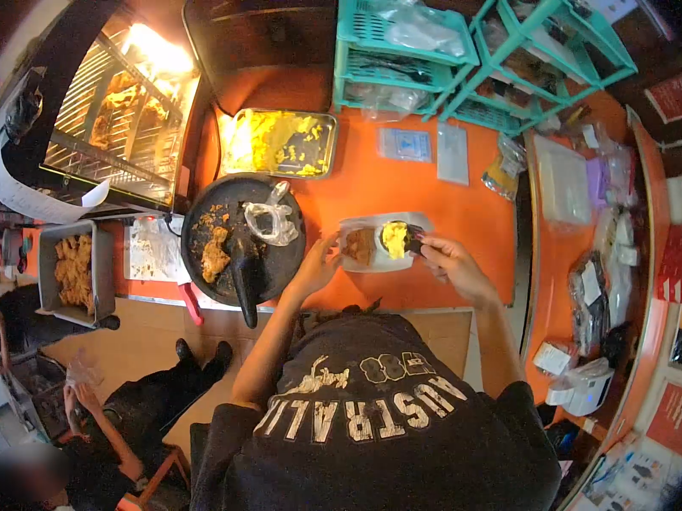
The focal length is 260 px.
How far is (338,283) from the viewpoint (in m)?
0.702

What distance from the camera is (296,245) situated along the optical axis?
25.75 inches

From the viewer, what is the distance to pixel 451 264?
394 mm

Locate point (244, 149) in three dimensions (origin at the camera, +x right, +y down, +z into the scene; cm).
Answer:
(-25.9, -28.5, 62.8)

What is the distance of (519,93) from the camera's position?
1.762ft

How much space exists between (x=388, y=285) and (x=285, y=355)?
37.5 centimetres

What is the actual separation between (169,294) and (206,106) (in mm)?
585

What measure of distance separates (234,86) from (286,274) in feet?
1.974

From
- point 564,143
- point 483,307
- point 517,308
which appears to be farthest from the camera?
point 517,308

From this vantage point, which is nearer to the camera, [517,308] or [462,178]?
[462,178]

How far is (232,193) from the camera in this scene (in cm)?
66.5

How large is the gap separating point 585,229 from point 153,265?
4.953 ft

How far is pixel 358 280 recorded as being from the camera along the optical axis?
2.358ft

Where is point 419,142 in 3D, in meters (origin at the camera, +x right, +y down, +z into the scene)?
(0.235, -0.340, 0.710)

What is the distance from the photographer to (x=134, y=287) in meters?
0.663

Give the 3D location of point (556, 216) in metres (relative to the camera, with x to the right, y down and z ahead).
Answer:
(0.696, -0.132, 0.623)

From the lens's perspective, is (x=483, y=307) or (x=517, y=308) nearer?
(x=483, y=307)

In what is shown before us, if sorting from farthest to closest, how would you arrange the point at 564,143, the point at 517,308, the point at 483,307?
the point at 517,308 > the point at 564,143 > the point at 483,307

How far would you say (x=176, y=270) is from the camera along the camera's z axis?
26.07 inches

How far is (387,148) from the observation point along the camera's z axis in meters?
0.706

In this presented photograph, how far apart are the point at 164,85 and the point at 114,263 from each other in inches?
23.28

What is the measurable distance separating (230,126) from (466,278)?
0.731m
